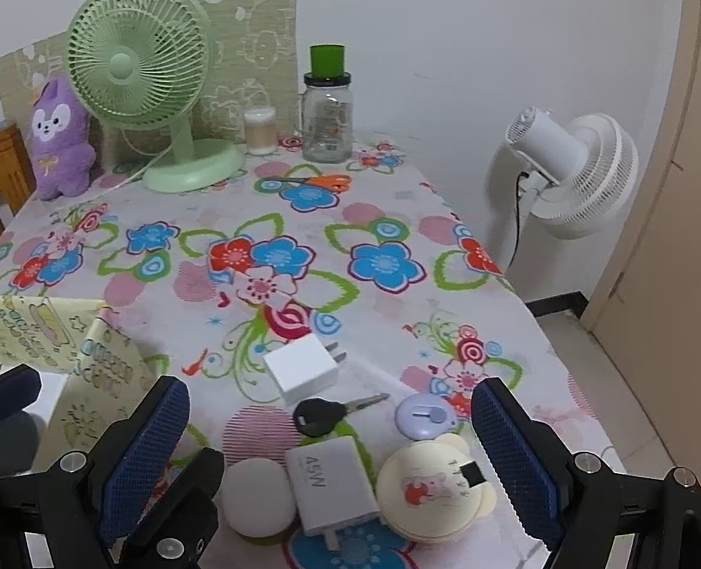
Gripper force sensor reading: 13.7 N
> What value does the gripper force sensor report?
13.7 N
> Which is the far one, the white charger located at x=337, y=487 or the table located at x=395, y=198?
The table.
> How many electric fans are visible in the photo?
There are two electric fans visible.
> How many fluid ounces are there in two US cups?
There are 16 US fluid ounces in two US cups.
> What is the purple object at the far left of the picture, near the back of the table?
It is a purple plush toy.
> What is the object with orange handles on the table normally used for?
It is normally used for cutting materials such as paper.
